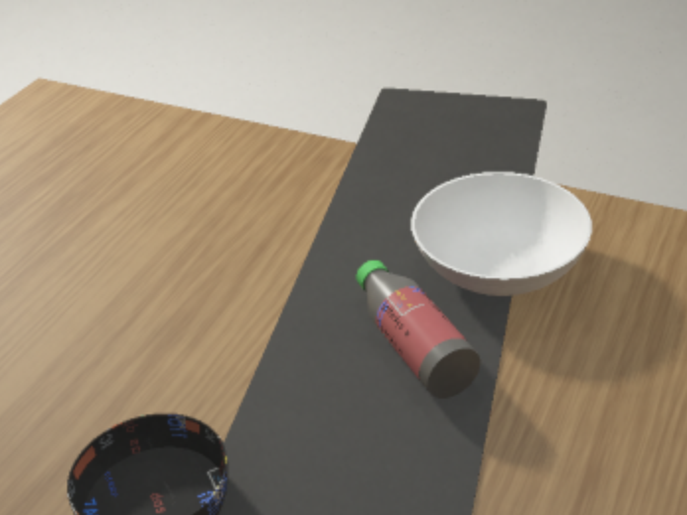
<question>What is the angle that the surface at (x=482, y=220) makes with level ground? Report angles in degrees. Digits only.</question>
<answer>40</answer>
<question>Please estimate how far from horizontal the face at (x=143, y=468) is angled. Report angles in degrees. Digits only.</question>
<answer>0</answer>
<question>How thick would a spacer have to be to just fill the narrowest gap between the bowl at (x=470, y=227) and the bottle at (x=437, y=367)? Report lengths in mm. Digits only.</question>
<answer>26</answer>
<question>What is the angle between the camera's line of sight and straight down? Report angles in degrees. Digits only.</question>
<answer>52</answer>
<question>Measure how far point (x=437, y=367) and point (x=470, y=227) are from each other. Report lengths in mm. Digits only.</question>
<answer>246</answer>
